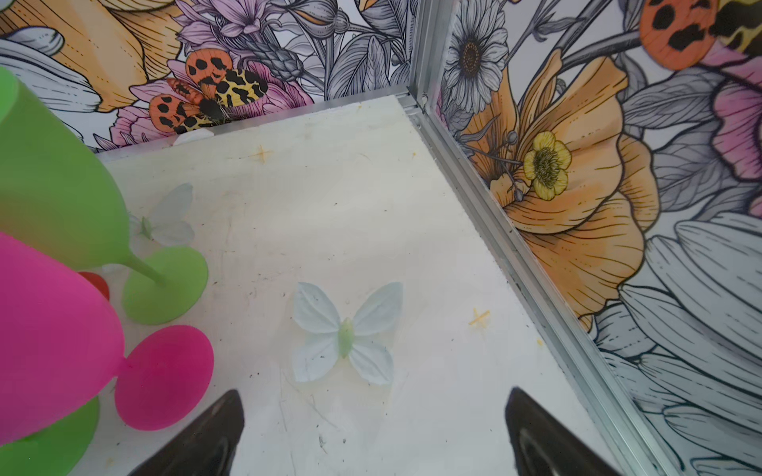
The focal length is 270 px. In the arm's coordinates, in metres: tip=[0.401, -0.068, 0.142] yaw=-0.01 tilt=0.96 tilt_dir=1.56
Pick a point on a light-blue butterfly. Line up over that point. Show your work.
Light-blue butterfly: pixel (337, 339)
Spot straight below the gripper: (370, 406)
Gap right in the picture ≈ -0.029 m
Gap up in the picture ≈ 0.048 m
Picture right, in the arm's axes = (cos(yaw), sin(yaw)) = (cos(-0.01), sin(-0.01)) = (1.000, -0.010)
Picture up, in the arm's axes = (-sin(yaw), cos(yaw)) = (0.010, 1.000)
Move = gap right · picture right + gap up · picture up = -0.029 · (1.000, -0.010) + 0.048 · (0.010, 1.000) = (-0.029, 0.048) m
Target = tip + move = (0.401, -0.068) + (-0.029, 0.048) = (0.372, -0.020) m
Distance to move = √((-0.029)² + 0.048²) = 0.056 m
Lined up to begin with (within 0.02 m)? 0.056 ≥ 0.02, so no
